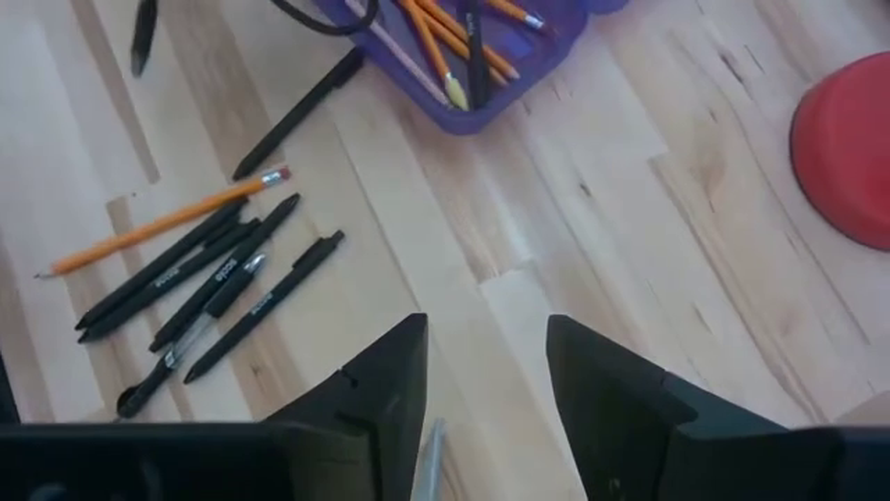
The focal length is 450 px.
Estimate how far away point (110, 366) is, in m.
0.309
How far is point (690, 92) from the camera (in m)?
0.348
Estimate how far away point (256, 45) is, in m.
0.355
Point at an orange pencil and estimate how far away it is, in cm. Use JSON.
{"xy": [118, 242], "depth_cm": 32.4}
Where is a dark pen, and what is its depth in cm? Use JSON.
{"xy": [184, 317], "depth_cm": 30.9}
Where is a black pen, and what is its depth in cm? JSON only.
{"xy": [323, 248], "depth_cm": 32.0}
